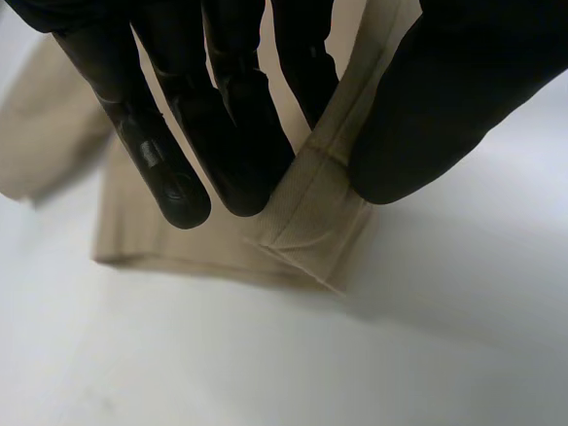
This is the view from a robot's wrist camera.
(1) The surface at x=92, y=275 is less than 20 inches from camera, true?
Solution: yes
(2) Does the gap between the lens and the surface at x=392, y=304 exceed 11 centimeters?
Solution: yes
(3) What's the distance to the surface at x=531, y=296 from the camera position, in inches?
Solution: 6.8
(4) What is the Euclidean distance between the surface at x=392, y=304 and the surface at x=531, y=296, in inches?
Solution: 2.5
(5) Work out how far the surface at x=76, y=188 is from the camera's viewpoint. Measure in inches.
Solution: 13.6
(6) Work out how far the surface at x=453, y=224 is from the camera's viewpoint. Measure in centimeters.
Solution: 19.5
